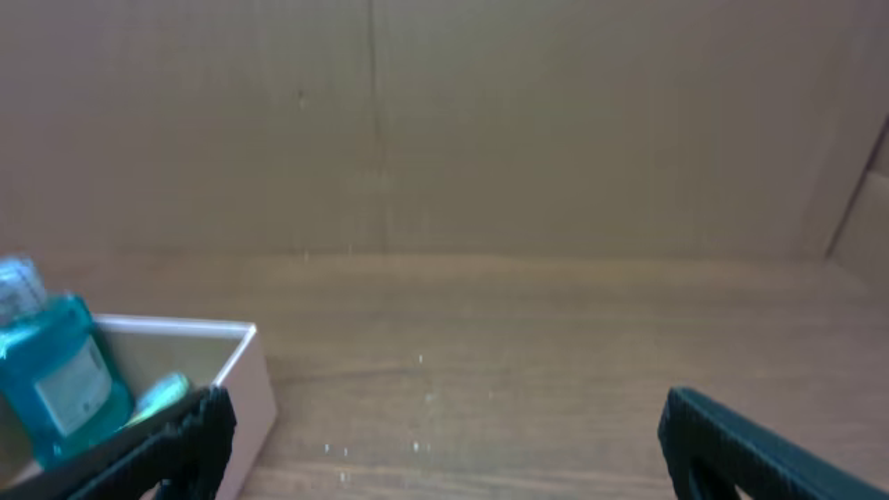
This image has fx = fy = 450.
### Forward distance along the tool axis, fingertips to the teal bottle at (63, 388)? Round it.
19 cm or so.

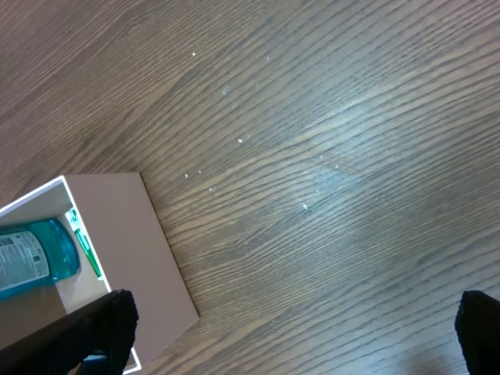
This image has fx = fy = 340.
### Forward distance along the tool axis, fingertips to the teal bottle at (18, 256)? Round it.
22 cm or so.

